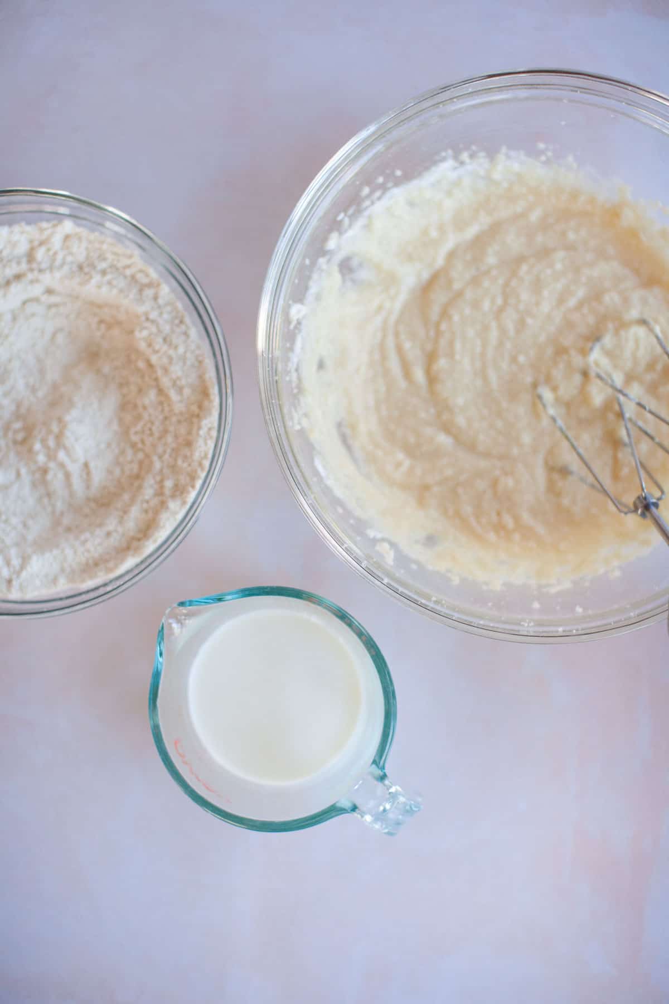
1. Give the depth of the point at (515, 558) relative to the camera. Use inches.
15.7 inches.
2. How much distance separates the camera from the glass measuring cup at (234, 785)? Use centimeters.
38.3 centimeters.
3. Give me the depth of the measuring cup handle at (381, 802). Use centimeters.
36.8 centimeters.
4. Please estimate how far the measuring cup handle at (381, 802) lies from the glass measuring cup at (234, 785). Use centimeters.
5.9 centimeters.
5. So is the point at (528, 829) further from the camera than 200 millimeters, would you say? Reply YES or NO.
YES.
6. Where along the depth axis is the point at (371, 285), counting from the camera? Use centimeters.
39.8 centimeters.
